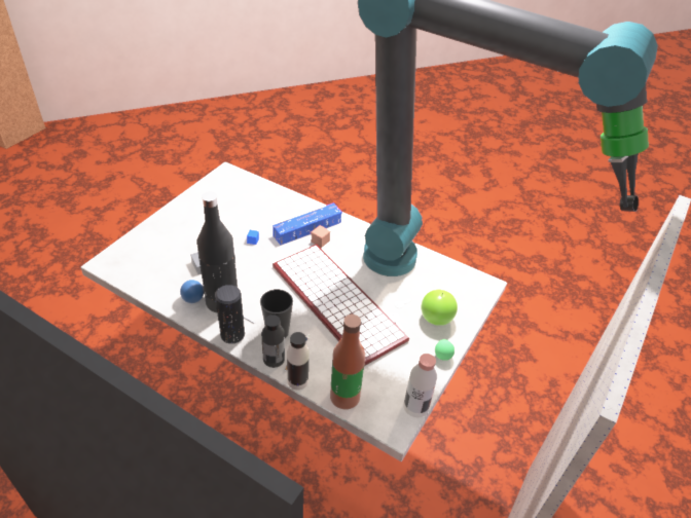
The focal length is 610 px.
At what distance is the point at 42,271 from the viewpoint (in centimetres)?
233.8

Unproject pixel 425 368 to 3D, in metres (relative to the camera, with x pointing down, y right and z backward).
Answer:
(0.196, 0.142, -1.090)

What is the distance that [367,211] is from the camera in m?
2.723

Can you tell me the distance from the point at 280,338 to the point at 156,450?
520 mm

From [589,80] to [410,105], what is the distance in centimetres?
33.7

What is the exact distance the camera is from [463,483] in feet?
5.958

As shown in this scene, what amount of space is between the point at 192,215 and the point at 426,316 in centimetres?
67.6

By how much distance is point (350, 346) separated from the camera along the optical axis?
42.19 inches

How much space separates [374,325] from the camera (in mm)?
1324

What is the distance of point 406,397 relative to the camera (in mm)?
1166

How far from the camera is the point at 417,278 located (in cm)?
146.0

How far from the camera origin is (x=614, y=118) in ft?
3.391

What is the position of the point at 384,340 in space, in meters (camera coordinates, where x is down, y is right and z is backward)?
(0.174, 0.082, -1.293)

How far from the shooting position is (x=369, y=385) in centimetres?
122.8

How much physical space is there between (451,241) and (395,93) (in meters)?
1.497

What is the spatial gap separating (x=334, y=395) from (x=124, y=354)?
118.0 cm

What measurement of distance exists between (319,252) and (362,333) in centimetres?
27.0

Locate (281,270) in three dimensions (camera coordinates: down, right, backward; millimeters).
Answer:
(28, -153, -1432)
